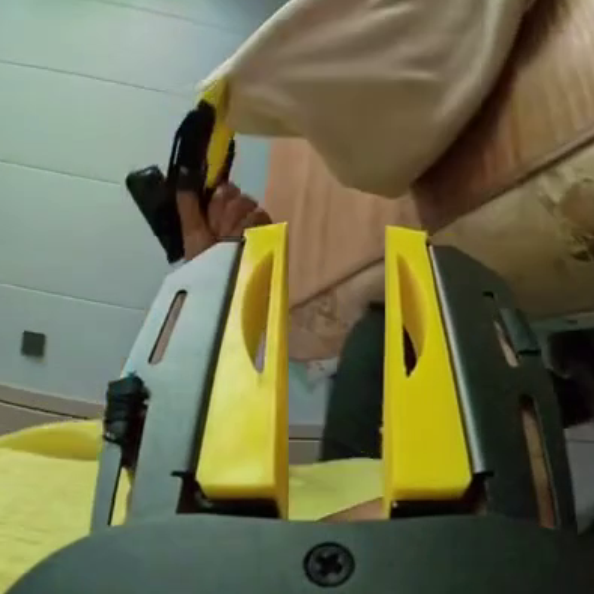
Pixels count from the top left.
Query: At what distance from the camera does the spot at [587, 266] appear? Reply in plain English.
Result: The depth at the spot at [587, 266] is 30 cm.
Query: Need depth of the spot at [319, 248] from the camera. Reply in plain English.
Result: Along the camera's viewing axis, the spot at [319, 248] is 82 cm out.
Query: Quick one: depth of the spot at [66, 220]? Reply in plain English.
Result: The spot at [66, 220] sits 171 cm from the camera.
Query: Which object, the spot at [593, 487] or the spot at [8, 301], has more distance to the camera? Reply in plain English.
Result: Of the spot at [593, 487] and the spot at [8, 301], the one with the larger depth is the spot at [8, 301].
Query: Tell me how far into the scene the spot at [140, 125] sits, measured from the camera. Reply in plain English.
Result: The spot at [140, 125] appears at a camera distance of 187 cm.
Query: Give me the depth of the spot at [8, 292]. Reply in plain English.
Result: In camera coordinates, the spot at [8, 292] has a depth of 159 cm.
